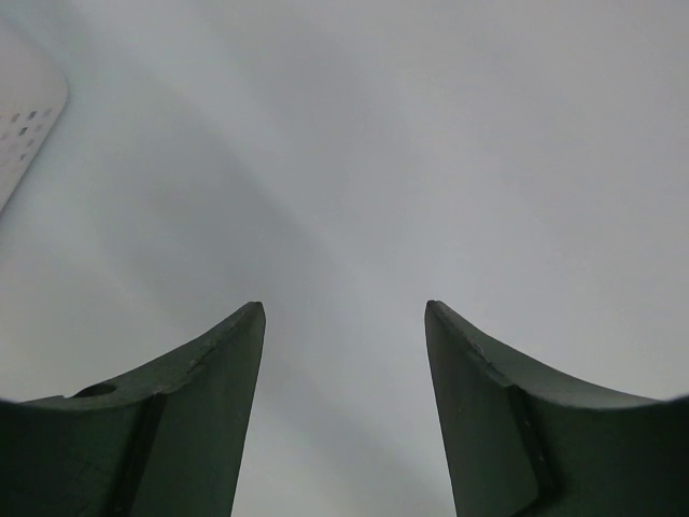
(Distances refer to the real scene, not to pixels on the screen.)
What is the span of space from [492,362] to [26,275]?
1.001 ft

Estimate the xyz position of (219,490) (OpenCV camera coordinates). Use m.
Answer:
(-0.031, 0.054, 0.099)

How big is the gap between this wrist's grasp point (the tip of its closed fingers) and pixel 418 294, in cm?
10.7

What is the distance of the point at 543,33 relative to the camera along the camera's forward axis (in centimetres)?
20.4

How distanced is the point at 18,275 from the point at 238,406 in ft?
0.812

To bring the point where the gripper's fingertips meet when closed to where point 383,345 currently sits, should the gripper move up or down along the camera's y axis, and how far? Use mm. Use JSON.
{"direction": "down", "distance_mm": 34}

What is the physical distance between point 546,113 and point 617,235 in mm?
77

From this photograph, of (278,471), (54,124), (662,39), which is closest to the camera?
(662,39)

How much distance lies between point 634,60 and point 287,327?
0.234 m

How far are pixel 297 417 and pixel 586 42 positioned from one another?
271mm

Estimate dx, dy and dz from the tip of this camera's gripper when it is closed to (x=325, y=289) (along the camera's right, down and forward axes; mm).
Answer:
(-12, -1, 104)

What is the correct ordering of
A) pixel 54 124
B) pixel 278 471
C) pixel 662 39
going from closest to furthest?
1. pixel 662 39
2. pixel 54 124
3. pixel 278 471

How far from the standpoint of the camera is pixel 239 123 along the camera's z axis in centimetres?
23.2

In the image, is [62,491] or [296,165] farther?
[296,165]

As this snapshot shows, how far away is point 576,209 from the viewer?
22.5 cm

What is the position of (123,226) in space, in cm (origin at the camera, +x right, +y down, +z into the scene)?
(-13.8, -2.2, 25.7)

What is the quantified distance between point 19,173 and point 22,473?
0.267m

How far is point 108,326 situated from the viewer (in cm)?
27.8

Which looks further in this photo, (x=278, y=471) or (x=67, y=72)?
(x=278, y=471)

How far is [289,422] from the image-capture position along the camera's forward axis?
28.3 centimetres

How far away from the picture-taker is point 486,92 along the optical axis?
0.703ft

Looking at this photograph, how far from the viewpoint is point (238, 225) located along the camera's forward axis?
249 millimetres

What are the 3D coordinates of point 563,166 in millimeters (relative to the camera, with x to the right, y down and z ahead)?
(113, -50, 220)

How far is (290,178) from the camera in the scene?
23.8cm

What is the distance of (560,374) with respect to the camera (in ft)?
0.276

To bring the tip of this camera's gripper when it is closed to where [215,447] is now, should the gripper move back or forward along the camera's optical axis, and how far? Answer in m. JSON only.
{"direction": "back", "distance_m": 0.054}

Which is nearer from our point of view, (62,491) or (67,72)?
(62,491)
